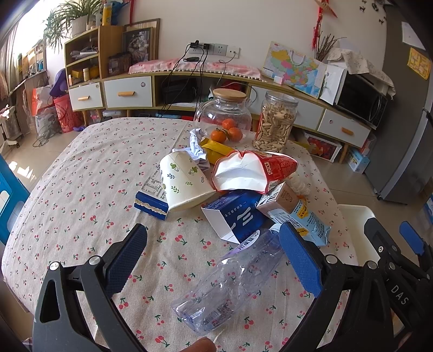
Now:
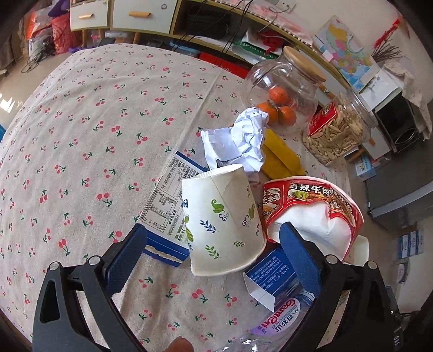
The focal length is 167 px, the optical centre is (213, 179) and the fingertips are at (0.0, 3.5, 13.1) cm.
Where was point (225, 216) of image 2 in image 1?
[178, 169]
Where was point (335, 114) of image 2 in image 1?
[262, 114]
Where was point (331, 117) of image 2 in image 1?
[261, 118]
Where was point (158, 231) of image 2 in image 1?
[150, 194]
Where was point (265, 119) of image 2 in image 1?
[198, 131]
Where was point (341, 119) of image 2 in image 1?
[266, 116]
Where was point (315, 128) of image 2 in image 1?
[257, 133]
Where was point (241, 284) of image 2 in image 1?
[212, 232]
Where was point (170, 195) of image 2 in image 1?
[157, 179]
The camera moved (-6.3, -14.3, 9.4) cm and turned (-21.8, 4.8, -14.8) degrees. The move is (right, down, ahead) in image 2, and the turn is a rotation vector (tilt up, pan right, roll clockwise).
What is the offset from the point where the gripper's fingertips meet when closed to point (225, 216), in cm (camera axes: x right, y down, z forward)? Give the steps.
Same point in image 1: (178, 169)
Lens distortion: small
Without the rotation = (178, 169) rotated by (21.8, -4.8, 14.8) degrees = (171, 88)
Disparity in y = 88 − 216 = -128 px
Pixels from centre = 88 − 179 = -91 px
Depth = (focal length × move down − pixels from centre × move ahead) / disparity = (167 × (-14.3) − (-91) × 9.4) / (-128) = (-2388.1 − (-855.4)) / (-128) = -1532.7 / (-128) = 12.0 cm
Right of the camera = (x − centre x) × depth / focal length = (225 − 213) × 12.0 / 167 = 0.9 cm
Down from the camera = (y − centre y) × depth / focal length = (216 − 179) × 12.0 / 167 = 2.7 cm
From the fingertips = (right, down, depth) − fingertips = (0.9, 2.7, 12.0) − (0.0, 3.5, 13.1) = (0.9, -0.8, -1.1) cm
Between the fingers? maybe
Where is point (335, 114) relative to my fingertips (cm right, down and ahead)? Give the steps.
Same point in image 1: (262, 114)
Lens distortion: too large to triangulate
Depth ≈ 20.7 cm
Right of the camera ≈ 20.4 cm
Down from the camera ≈ -10.9 cm
From the fingertips = (right, down, depth) − fingertips = (20.4, -10.9, 20.7) − (0.0, 3.5, 13.1) = (20.4, -14.4, 7.6) cm
Between the fingers? no
